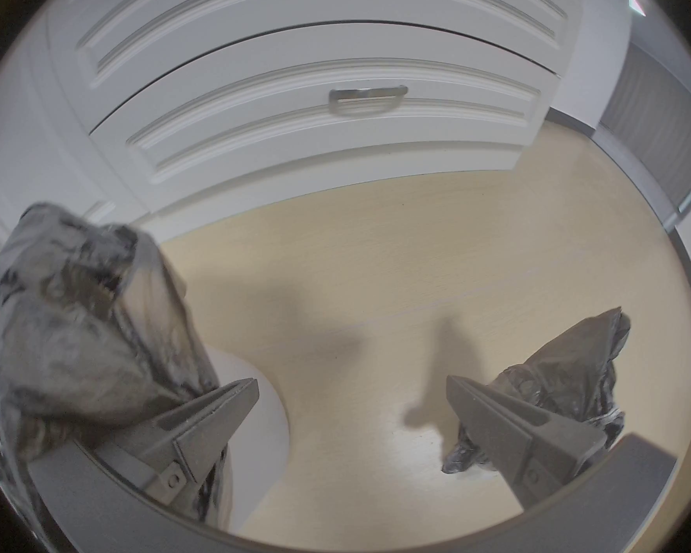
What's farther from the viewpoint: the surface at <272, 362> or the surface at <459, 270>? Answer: The surface at <459, 270>
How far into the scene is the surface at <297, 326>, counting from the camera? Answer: 0.253m
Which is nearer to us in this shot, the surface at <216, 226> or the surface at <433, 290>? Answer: The surface at <433, 290>
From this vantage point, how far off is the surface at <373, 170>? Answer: 0.346m
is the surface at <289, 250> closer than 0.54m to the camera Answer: Yes
